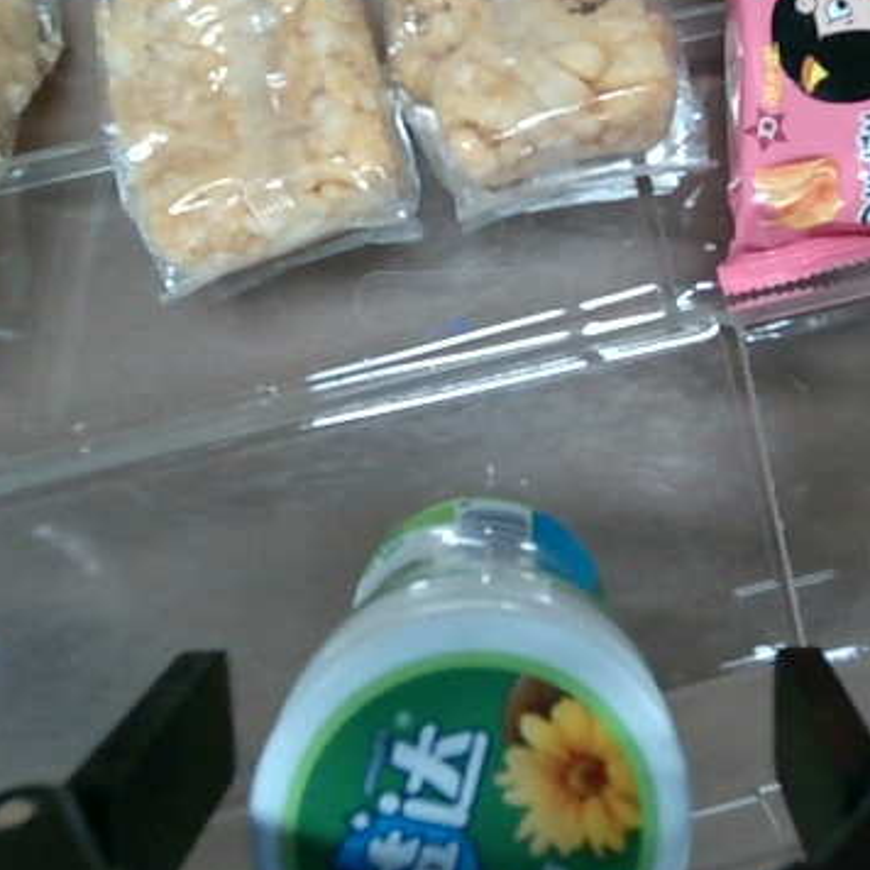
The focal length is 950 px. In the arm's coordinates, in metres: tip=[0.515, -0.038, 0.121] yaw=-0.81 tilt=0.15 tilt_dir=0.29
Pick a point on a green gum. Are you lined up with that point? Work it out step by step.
Green gum: at (475, 751)
Where the gripper would land: (511, 659)
Error right in the picture ≈ -0.004 m
Error up in the picture ≈ 0.003 m
Picture right, in the arm's axes = (cos(yaw), sin(yaw)) = (cos(-0.81), sin(-0.81)) = (0.689, -0.724)
Picture up, in the arm's axes = (-sin(yaw), cos(yaw)) = (0.724, 0.689)
Move = error right × picture right + error up × picture up = -0.004 × (0.689, -0.724) + 0.003 × (0.724, 0.689) = (-0.001, 0.005) m
Target = tip + move = (0.515, -0.038) + (-0.001, 0.005) = (0.514, -0.033) m
Length of the move = √((-0.001)² + 0.005²) = 0.005 m
Lined up (within 0.02 m)? 0.005 < 0.02, so yes
